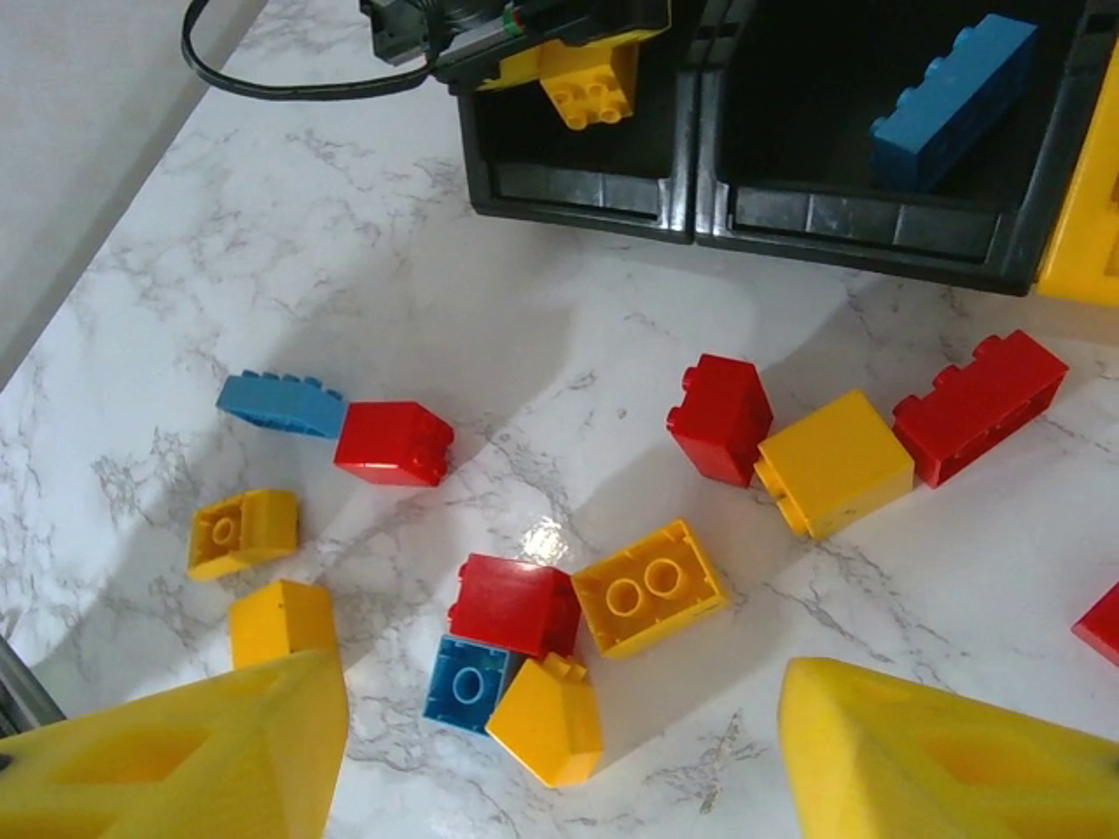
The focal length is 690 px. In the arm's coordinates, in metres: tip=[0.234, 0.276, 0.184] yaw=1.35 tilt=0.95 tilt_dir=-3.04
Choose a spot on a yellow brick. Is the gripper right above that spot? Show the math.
Yellow brick: pixel (591, 88)
Spot straight below the gripper: (765, 733)
Gap right in the image ≈ -0.030 m
Gap up in the image ≈ 0.249 m
Image right, in the arm's axes = (cos(yaw), sin(yaw)) = (cos(1.35), sin(1.35)) = (0.219, 0.976)
Image up, in the arm's axes = (-sin(yaw), cos(yaw)) = (-0.976, 0.219)
Move = gap right × image right + gap up × image up = -0.030 × (0.219, 0.976) + 0.249 × (-0.976, 0.219) = (-0.250, 0.025) m
Target = tip + move = (0.234, 0.276) + (-0.250, 0.025) = (-0.016, 0.301) m
Length of the move = √((-0.250)² + 0.025²) = 0.251 m
Lined up (within 0.02 m)? 0.251 ≥ 0.02, so no
